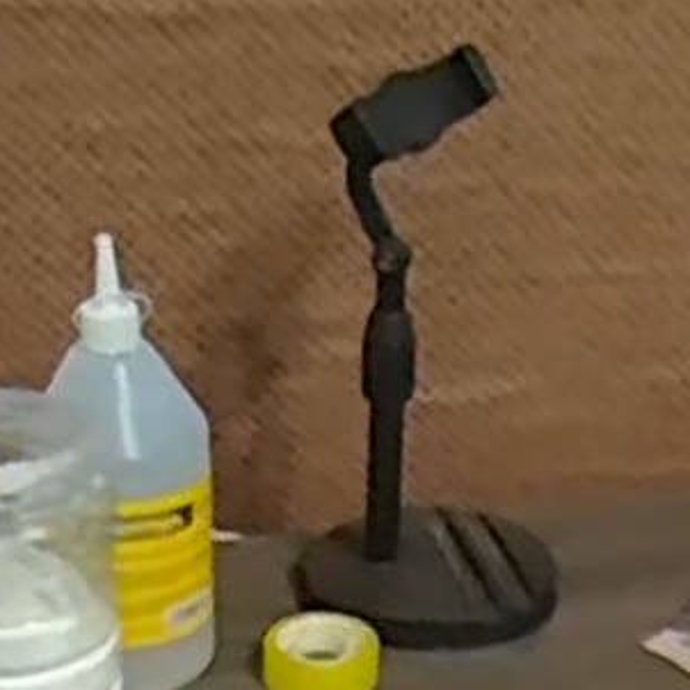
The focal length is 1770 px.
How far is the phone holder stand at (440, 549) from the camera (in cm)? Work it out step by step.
Edge pixels: (424, 64), (424, 650)
Actual size ≈ 26.9 cm
Apparent size = 650 - 64 = 586 px
Distance = focal length × actual size / apparent size = 1770 × 26.9 / 586 = 81.3 cm
